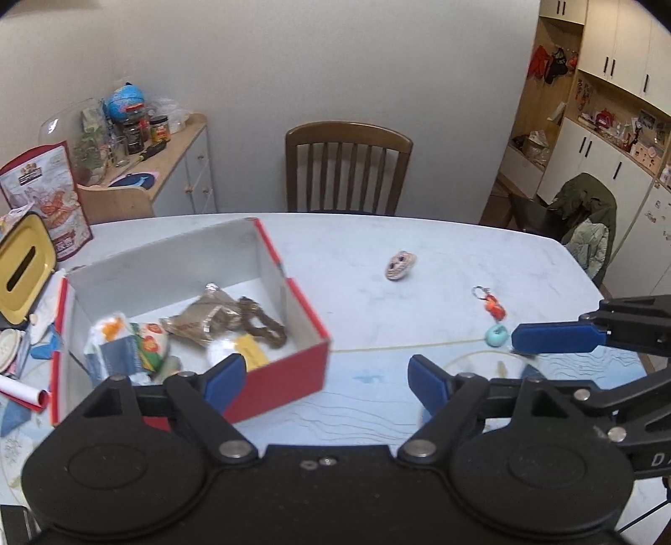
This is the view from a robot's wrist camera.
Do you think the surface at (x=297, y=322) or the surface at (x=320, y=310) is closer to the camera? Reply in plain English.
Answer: The surface at (x=297, y=322) is nearer the lens.
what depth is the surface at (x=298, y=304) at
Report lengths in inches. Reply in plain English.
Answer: 12.6 inches, roughly.
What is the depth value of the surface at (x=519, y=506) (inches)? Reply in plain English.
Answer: The depth is 1.4 inches.
